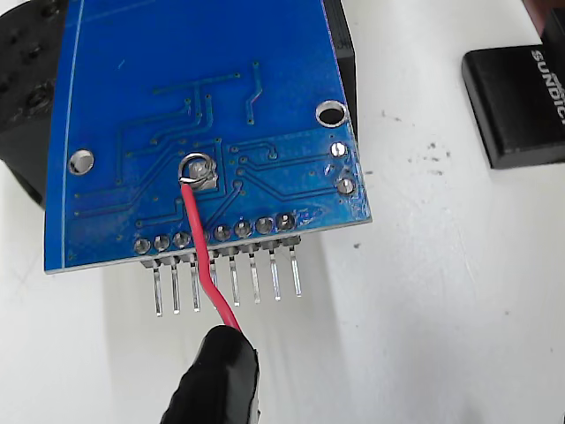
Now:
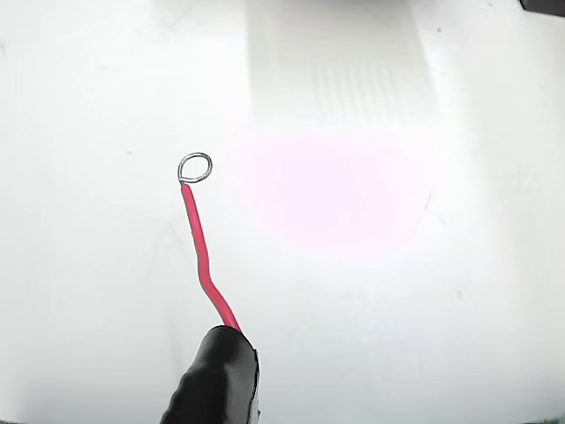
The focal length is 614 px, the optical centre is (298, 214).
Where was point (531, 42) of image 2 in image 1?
[520, 200]
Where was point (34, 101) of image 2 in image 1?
out of view
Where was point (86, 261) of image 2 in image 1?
out of view
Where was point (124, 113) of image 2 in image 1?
out of view
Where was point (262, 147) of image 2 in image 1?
out of view
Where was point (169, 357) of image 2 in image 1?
out of view
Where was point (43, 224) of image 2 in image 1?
out of view
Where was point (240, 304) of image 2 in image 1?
out of view
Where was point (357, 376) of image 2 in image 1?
out of view
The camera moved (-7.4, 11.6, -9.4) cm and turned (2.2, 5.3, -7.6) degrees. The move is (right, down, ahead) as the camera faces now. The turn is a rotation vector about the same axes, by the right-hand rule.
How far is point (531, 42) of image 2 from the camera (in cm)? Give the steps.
Match in image 1: (520, 200)
Lens distortion: too large to triangulate
Estimated depth: about 32.4 cm
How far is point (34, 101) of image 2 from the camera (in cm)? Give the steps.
Match in image 1: out of view, so can't triangulate
Estimated depth: about 28.6 cm
